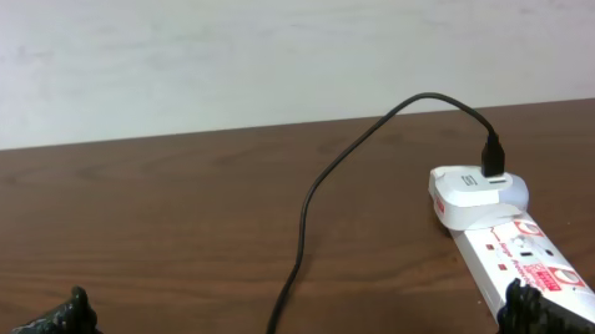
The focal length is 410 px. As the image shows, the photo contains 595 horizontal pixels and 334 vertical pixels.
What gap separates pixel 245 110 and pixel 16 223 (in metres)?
0.324

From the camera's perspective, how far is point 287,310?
0.307 meters

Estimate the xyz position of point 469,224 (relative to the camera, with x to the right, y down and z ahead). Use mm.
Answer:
(139, 47, 325)

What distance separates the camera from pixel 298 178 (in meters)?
0.476

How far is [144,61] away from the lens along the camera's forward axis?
1.873 ft

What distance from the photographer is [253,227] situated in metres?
0.403

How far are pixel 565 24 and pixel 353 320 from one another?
1.662 feet

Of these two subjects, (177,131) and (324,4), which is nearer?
(324,4)

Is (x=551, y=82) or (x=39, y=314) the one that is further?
(x=551, y=82)

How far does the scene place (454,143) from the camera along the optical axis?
1.669 feet

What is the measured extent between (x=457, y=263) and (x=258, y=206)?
0.674 feet

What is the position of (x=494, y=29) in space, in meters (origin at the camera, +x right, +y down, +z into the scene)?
(0.264, -0.184, 0.553)

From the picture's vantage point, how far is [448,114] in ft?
1.915

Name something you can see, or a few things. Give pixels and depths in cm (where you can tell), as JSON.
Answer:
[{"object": "white wall", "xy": [270, 40], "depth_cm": 56.2}, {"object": "socket", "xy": [533, 258], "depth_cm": 29.5}, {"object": "cable", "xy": [299, 253]}]

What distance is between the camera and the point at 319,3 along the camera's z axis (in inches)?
21.28

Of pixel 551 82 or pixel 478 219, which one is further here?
pixel 551 82

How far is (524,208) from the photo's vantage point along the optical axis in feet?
1.062

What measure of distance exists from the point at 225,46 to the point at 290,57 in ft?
0.297
